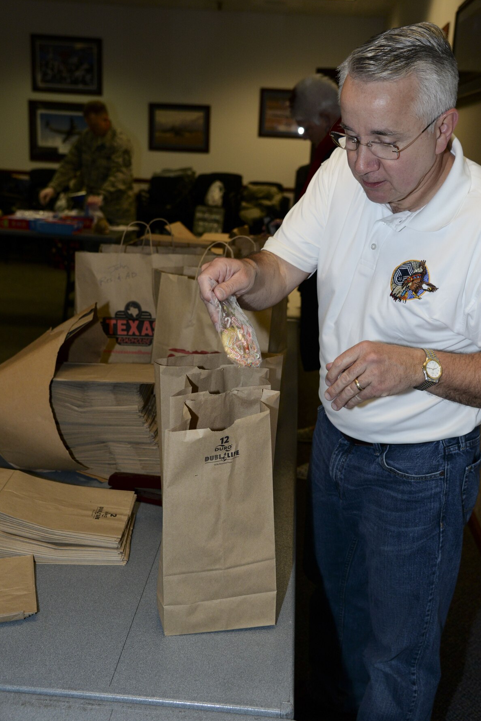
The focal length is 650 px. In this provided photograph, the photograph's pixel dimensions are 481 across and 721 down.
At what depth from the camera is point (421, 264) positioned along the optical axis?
1101 millimetres

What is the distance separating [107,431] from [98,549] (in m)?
0.32

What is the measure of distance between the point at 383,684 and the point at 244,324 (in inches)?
29.0

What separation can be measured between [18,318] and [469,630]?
15.1ft

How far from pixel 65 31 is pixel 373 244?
941 centimetres

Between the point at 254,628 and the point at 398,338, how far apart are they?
546 mm

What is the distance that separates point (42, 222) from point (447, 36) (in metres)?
3.03

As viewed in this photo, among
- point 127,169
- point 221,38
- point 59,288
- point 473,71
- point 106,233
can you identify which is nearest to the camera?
point 473,71

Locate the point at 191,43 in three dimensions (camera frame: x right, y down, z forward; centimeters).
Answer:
(-69, -442, 901)

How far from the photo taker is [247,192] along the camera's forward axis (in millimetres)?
8703

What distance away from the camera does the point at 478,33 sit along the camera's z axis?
10.6 ft

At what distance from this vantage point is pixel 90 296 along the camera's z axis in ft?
6.33

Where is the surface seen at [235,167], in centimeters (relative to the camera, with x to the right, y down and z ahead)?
(-7, -279, 936)

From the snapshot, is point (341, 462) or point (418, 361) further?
point (341, 462)

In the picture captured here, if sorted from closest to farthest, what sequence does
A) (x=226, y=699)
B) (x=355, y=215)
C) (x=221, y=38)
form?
1. (x=226, y=699)
2. (x=355, y=215)
3. (x=221, y=38)

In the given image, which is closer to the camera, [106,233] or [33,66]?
[106,233]

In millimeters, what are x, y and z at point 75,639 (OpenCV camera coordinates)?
(-245, 413, 964)

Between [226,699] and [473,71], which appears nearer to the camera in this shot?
[226,699]

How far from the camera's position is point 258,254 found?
1.36 metres

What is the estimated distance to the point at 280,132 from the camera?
915cm

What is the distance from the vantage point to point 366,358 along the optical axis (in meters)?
0.98

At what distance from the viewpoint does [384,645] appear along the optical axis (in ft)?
4.05

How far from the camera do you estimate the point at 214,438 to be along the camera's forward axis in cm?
90
